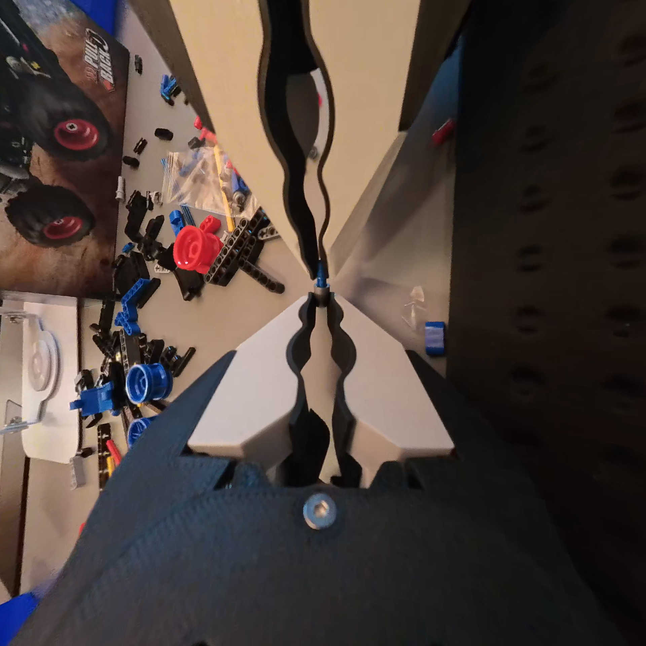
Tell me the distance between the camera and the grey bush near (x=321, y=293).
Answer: 13.4 centimetres
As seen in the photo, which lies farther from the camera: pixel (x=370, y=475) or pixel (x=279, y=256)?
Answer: pixel (x=279, y=256)
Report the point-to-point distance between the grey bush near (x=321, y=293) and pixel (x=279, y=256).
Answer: 5.6 centimetres
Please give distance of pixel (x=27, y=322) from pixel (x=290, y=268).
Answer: 42.7 centimetres
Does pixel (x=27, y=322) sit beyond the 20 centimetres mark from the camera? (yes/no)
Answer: yes
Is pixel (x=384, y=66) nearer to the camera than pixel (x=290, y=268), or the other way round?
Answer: pixel (x=384, y=66)
